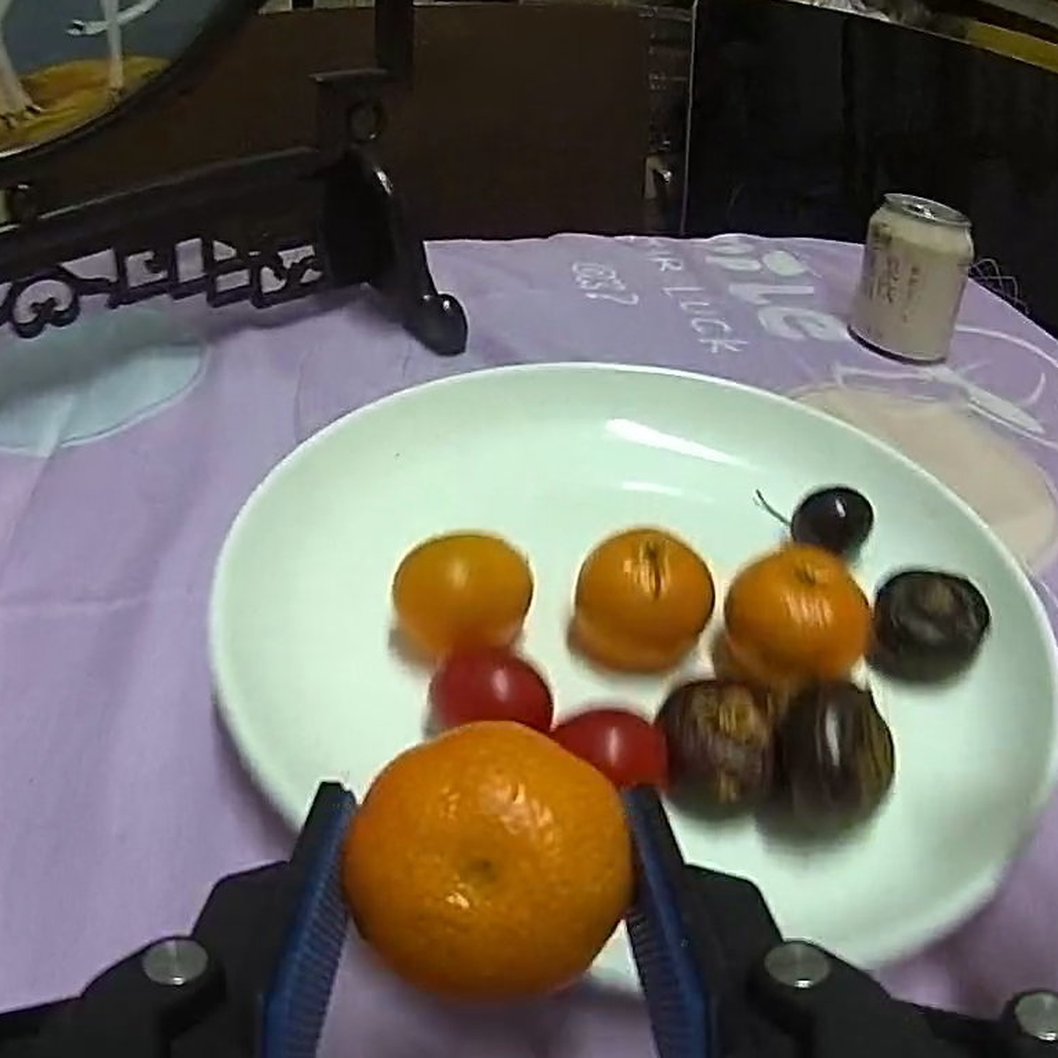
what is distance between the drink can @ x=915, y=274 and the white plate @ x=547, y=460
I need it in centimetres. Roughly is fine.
About 27 centimetres, straight-line.
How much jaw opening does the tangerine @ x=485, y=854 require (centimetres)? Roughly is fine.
Looks like 4 centimetres.
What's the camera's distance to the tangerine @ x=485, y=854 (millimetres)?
100 millimetres.
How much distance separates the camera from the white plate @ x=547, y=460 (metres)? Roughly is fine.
Approximately 0.32 metres.
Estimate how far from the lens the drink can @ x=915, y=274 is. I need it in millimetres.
The drink can @ x=915, y=274 sits about 408 millimetres away.
